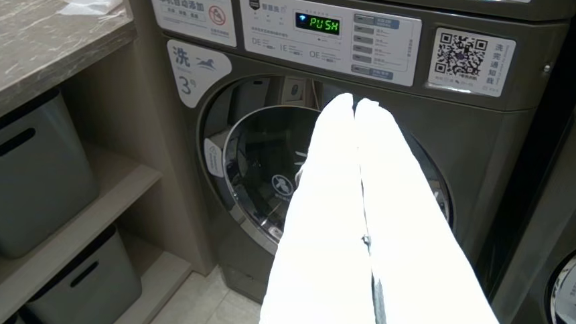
**Question:** Give the depth of pixel (406,118) relative to the camera. I need it in cm. A rough figure will do. Write numbers in words.
**Answer:** Sixty-seven centimetres.

**Question:** I'm trying to tell which is farther from the camera, pixel (270,36) or pixel (81,7).
**Answer:** Pixel (81,7).

**Question:** Between pixel (528,81) and pixel (87,171), how much farther out is the latter (cm)? A rough figure will do. Write numbers in words.
**Answer:** Forty-six centimetres.

**Question:** Could you estimate how far pixel (493,23) is from the camera (cm)? A rough figure will do. Write numbers in words.
**Answer:** Fifty-two centimetres.

